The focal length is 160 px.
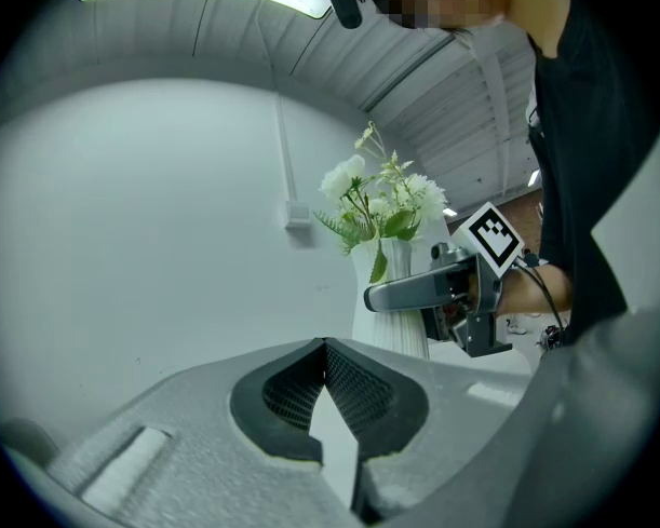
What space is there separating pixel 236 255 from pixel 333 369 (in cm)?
29.2

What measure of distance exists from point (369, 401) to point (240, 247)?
331 mm

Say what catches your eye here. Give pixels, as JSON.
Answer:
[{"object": "vase", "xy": [391, 329]}]

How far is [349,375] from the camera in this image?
78mm

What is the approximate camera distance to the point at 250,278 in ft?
1.02

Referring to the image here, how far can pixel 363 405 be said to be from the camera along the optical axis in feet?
0.22

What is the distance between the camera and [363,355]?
8.3 centimetres

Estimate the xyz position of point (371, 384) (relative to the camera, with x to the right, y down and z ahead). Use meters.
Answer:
(0.019, 0.055, 0.064)

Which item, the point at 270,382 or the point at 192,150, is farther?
the point at 192,150

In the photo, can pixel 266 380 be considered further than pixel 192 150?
No

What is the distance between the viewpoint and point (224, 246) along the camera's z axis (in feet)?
0.94

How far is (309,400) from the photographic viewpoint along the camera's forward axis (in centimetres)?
8.7

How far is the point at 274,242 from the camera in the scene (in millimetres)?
363

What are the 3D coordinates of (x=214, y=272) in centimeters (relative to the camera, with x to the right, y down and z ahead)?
(-21.6, 1.7, 26.9)

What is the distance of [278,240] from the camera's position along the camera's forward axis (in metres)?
0.37

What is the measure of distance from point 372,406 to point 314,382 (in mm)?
44

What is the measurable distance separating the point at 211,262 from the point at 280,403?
0.29 m
